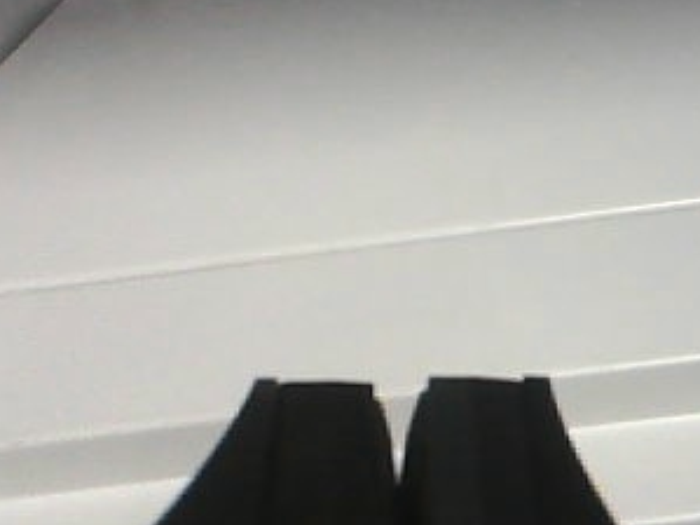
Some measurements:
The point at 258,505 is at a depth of nine centimetres.
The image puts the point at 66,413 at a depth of twenty centimetres.
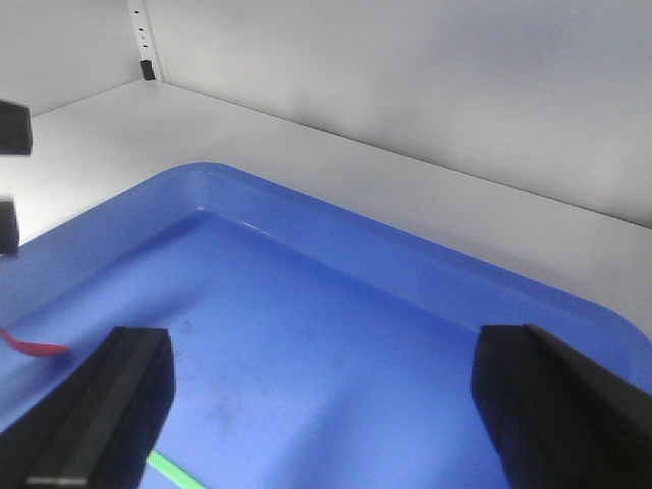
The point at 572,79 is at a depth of thirty-three centimetres.
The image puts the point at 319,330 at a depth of twenty-seven centimetres.
